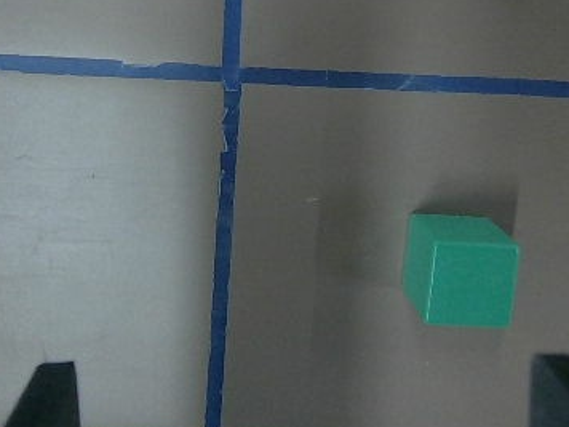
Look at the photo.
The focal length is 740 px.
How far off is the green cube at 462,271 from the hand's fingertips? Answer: 27.3 cm
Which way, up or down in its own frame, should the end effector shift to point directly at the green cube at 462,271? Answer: down
